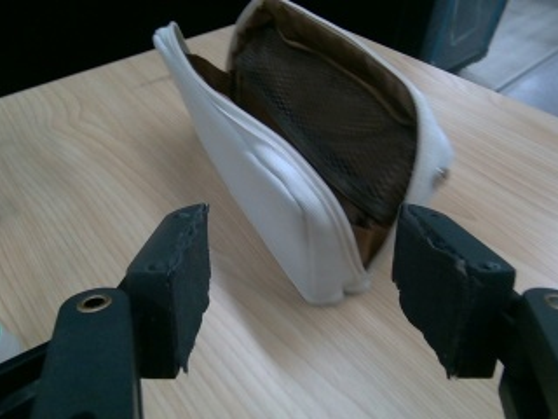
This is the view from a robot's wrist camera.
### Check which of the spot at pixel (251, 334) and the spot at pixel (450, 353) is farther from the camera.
spot at pixel (251, 334)

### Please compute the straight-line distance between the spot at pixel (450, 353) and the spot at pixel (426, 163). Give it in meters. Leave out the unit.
0.116

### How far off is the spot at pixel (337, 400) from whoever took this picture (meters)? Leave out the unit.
0.188

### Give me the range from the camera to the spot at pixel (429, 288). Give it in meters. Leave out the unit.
0.082

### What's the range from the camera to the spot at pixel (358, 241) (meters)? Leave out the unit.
0.194

